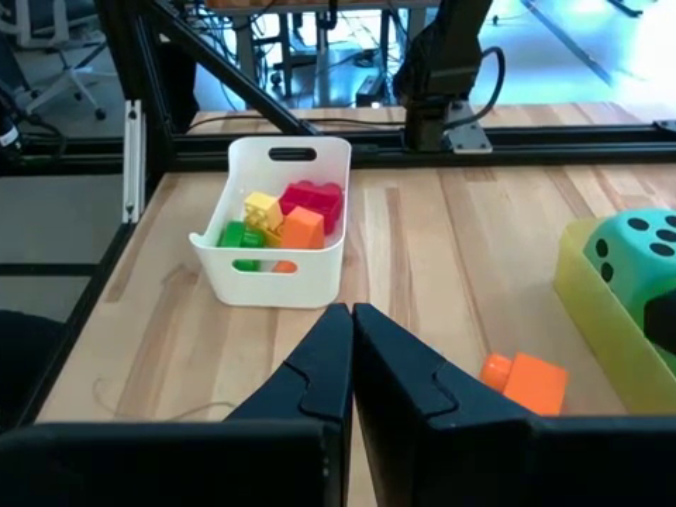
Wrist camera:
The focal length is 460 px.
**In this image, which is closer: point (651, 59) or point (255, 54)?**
Point (255, 54)

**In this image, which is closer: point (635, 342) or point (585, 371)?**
Point (635, 342)

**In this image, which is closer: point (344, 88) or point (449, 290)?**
Point (449, 290)

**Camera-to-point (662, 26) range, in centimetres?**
About 351 centimeters

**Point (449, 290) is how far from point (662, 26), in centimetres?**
About 420 centimeters

